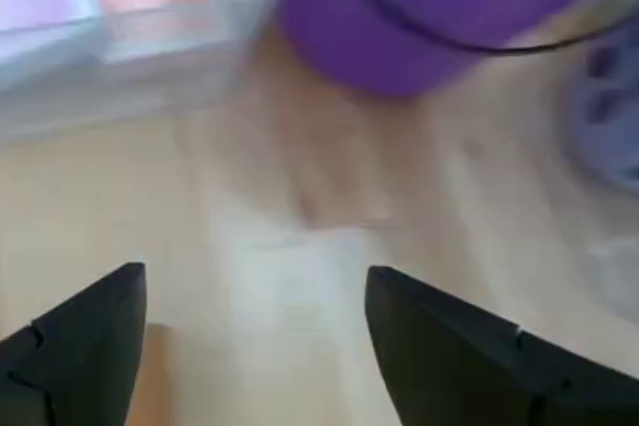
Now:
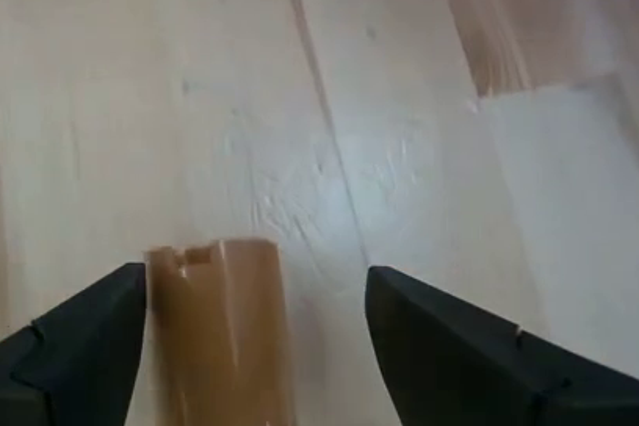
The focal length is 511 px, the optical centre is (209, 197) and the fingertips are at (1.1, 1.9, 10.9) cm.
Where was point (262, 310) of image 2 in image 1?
[158, 368]
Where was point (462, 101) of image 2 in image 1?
[294, 233]
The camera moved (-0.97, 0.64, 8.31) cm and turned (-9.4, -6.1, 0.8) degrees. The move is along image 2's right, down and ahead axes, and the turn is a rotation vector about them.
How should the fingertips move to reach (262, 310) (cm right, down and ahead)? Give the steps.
In image 1: (158, 368)
Lens distortion: small
Without the rotation = (158, 368) rotated by (9.4, 6.1, -0.8) degrees = (215, 279)
Shift in x = 215 - 262 = -47 px
Pixels from centre = 215 - 209 = 6 px
Depth = (focal length × move right - pixels from centre × move ahead) / shift = (511 × (-0.97) - 6 × 8.31) / (-47) = (-495.67 - 49.86) / (-47) = -545.53 / (-47) = 11.6 cm
Right of the camera = (x - centre x) × depth / focal length = (262 - 209) × 11.6 / 511 = 1.2 cm
Down from the camera = (y - centre y) × depth / focal length = (310 - 197) × 11.6 / 511 = 2.6 cm
Offset = (right, down, depth) - fingertips = (1.2, 2.6, 11.6) - (1.1, 1.9, 10.9) = (0.1, 0.7, 0.7) cm
Is that point where the fingertips would close? yes
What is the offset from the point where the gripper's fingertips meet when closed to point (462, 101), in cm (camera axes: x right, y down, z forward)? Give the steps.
In image 1: (294, 233)
Lens distortion: small
Without the rotation = (294, 233) rotated by (9.4, 6.1, -0.8) degrees = (351, 147)
Shift in x = 351 - 462 = -111 px
Pixels from centre = 351 - 209 = 142 px
Depth = (focal length × move right - pixels from centre × move ahead) / shift = (511 × (-0.97) - 142 × 8.31) / (-111) = (-495.67 - 1180.02) / (-111) = -1675.69 / (-111) = 15.1 cm
Right of the camera = (x - centre x) × depth / focal length = (462 - 209) × 15.1 / 511 = 7.5 cm
Down from the camera = (y - centre y) × depth / focal length = (101 - 197) × 15.1 / 511 = -2.8 cm
Offset = (right, down, depth) - fingertips = (7.5, -2.8, 15.1) - (1.1, 1.9, 10.9) = (6.4, -4.7, 4.2) cm
Is that point where the fingertips would close? no
